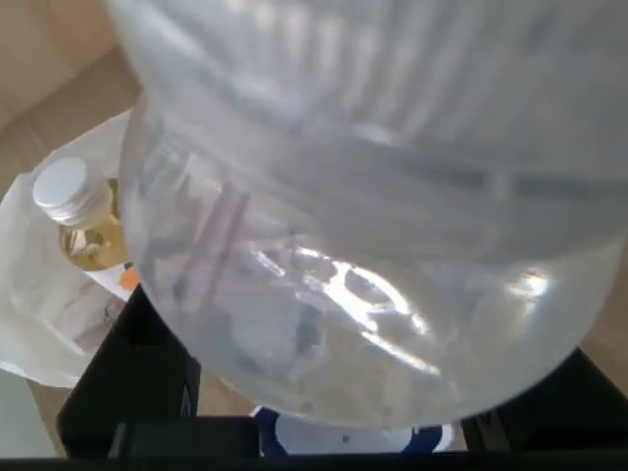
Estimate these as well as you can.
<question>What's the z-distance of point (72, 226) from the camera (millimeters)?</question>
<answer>244 millimeters</answer>
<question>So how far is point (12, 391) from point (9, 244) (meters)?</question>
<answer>1.267 meters</answer>
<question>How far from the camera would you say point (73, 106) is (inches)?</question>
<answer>23.2 inches</answer>
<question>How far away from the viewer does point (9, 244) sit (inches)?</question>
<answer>11.7 inches</answer>
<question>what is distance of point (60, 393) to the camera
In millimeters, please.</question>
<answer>363 millimeters</answer>
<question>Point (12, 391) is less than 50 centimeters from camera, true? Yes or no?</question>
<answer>no</answer>
